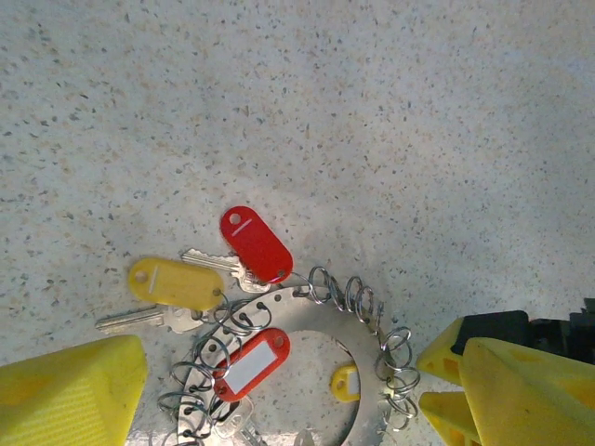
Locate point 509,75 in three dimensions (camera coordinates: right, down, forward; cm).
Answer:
(18.6, -12.9, 31.5)

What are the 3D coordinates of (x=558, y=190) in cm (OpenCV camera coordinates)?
(25.1, -3.0, 34.5)

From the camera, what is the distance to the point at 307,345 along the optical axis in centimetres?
22.3

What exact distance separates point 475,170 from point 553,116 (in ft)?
0.420

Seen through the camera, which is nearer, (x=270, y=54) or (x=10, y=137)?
(x=10, y=137)

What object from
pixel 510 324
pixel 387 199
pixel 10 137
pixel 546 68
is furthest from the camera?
pixel 546 68

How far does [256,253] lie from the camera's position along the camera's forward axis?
0.201m

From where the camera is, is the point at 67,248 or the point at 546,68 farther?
the point at 546,68

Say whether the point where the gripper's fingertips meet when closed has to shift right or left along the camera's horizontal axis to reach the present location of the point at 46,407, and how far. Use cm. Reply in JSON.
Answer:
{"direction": "left", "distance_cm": 4.4}

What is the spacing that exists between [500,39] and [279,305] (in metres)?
0.296

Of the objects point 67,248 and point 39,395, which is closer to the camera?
point 39,395

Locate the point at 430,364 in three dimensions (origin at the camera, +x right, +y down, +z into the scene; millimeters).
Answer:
(81, 86, 217)

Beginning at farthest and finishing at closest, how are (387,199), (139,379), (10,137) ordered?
(387,199)
(10,137)
(139,379)

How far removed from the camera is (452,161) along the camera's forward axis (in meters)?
0.281

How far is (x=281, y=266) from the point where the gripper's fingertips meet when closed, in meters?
0.110

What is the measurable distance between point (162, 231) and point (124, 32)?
0.102 meters

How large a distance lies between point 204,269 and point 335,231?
0.283ft

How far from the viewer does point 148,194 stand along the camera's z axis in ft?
0.605

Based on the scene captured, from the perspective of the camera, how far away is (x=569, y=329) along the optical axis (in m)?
0.186

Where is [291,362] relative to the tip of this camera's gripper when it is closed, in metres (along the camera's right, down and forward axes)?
(-0.005, 0.051, 0.125)

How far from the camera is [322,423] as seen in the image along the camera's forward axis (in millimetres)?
227

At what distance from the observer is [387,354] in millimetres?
249

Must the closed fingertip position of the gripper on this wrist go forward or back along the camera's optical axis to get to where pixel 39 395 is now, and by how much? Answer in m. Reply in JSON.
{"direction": "back", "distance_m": 0.028}

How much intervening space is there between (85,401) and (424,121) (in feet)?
0.870

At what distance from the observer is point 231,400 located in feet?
0.643

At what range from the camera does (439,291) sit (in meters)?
0.273

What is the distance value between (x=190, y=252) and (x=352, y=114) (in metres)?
0.137
